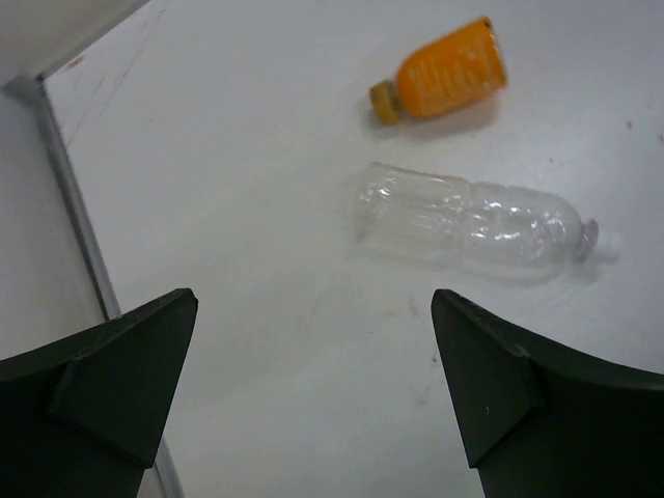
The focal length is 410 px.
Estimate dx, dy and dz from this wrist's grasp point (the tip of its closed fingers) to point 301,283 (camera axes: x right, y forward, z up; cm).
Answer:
(-2.7, 25.3, -1.2)

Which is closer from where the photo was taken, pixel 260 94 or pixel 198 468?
pixel 198 468

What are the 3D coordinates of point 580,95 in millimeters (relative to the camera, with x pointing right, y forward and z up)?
(227, 370, 147)

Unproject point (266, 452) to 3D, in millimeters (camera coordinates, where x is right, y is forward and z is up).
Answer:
(-64, 379, -186)

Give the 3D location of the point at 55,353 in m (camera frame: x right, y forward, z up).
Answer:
(-0.059, 0.085, -0.021)

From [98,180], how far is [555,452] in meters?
0.557

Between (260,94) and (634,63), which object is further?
(260,94)

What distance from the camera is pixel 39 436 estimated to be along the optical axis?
0.223ft

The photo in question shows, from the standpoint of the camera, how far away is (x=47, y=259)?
511 mm

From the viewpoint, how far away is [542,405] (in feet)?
0.247

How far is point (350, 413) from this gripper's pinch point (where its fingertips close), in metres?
0.252

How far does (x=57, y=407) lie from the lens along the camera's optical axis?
0.236 feet

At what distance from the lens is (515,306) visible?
1.145ft

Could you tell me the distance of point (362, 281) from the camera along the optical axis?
0.387 meters

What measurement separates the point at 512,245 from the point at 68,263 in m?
0.545

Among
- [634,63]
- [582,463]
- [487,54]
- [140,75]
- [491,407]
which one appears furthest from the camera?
[140,75]

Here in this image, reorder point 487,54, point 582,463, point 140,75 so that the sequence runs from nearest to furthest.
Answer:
point 582,463 → point 487,54 → point 140,75

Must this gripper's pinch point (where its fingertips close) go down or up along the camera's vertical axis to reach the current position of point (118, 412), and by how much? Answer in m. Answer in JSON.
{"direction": "down", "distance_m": 0.020}

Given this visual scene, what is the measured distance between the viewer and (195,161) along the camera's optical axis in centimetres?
46.6

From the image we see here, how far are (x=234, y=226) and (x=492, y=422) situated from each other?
0.374 meters

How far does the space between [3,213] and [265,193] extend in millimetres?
336

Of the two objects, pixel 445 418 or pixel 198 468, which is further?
pixel 198 468

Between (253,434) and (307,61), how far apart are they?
397 millimetres

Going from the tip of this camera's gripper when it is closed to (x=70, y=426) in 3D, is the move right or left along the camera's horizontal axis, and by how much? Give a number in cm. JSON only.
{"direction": "left", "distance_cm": 4.4}

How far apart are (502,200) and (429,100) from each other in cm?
11.3

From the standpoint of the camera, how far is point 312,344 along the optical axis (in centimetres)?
38.7

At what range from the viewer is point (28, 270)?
0.474 meters
